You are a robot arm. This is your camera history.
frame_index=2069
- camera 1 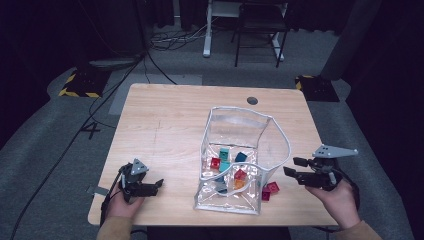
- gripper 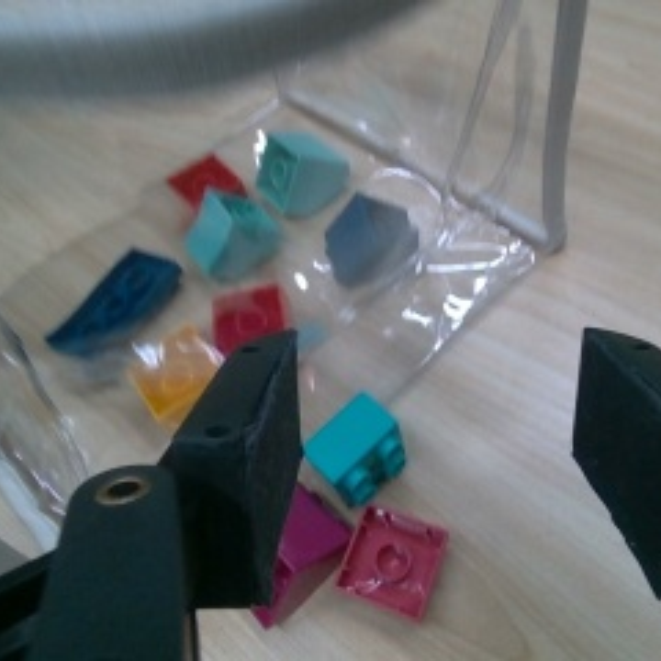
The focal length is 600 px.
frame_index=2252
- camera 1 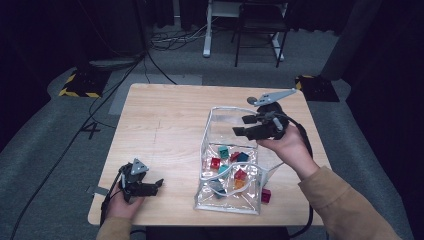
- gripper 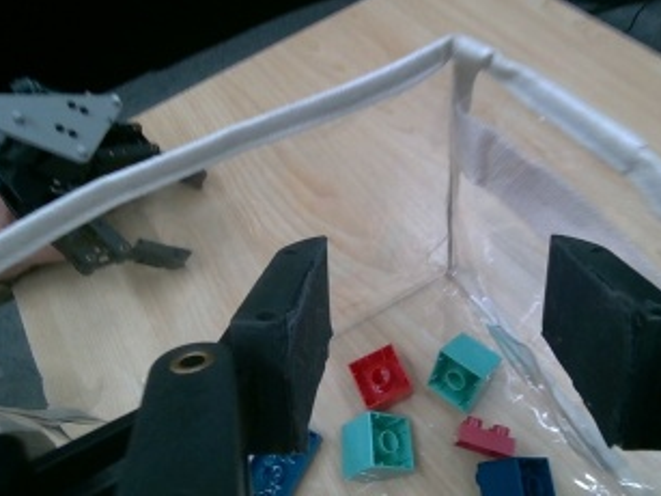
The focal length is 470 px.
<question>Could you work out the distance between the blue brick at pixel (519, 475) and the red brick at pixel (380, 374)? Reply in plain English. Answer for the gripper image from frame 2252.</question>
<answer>A string stretched from the blue brick at pixel (519, 475) to the red brick at pixel (380, 374) would measure 4 inches.</answer>
